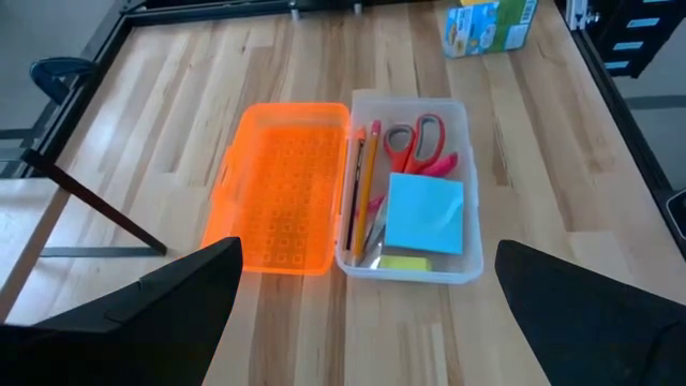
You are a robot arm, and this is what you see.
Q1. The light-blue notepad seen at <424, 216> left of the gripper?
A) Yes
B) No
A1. B

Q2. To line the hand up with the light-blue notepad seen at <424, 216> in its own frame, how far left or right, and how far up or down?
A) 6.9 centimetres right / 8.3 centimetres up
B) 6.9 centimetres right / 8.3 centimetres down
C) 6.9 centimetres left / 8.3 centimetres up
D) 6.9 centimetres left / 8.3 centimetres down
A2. B

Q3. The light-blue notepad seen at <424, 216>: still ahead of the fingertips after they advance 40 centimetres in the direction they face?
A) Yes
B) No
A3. B

